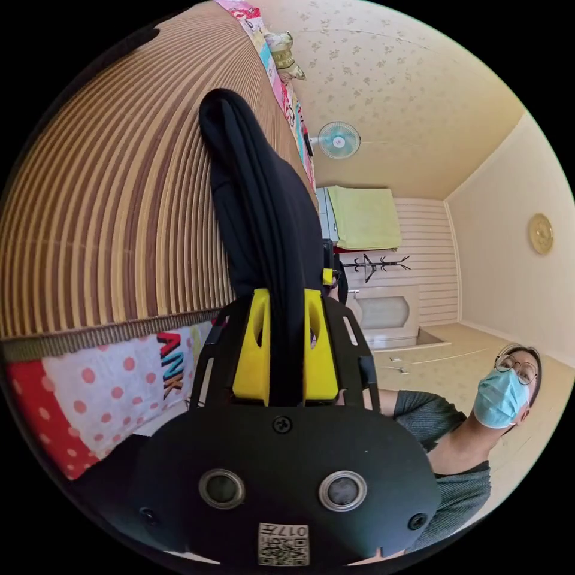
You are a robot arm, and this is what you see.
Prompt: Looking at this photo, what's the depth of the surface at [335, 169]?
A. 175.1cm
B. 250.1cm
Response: A.

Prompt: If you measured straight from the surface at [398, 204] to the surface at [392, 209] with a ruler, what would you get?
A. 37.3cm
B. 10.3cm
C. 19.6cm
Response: A.

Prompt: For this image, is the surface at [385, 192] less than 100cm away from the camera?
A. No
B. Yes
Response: A.

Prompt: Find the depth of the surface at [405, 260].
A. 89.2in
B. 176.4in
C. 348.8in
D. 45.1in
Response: A.

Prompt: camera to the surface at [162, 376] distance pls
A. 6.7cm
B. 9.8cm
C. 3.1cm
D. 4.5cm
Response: B.

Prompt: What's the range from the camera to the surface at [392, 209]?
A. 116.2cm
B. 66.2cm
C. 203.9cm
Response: C.

